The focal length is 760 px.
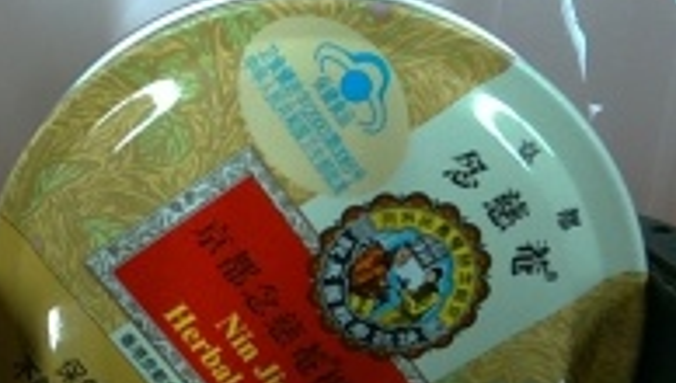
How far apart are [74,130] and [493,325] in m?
0.042

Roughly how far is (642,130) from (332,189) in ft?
0.316

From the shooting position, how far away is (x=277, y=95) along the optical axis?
66 millimetres

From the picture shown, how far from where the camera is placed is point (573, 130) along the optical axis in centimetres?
7.1

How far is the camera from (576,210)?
71 mm

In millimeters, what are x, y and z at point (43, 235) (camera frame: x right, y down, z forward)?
(-27, 4, 66)

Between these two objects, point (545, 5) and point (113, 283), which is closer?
point (113, 283)

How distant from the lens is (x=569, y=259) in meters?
0.072

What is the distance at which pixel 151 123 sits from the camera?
2.57 inches

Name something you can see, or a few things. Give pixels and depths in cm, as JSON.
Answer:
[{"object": "round candy tin", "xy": [315, 290], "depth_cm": 6.9}]

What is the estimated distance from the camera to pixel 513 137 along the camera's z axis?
6.9 centimetres

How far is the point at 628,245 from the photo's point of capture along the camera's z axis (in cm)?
7.3

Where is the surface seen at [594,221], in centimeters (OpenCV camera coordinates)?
(2.2, 0.3, 7.2)

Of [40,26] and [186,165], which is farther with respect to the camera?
[40,26]

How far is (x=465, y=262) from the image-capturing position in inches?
2.77

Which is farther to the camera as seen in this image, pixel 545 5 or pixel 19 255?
pixel 545 5

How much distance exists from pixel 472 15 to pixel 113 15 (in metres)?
0.062
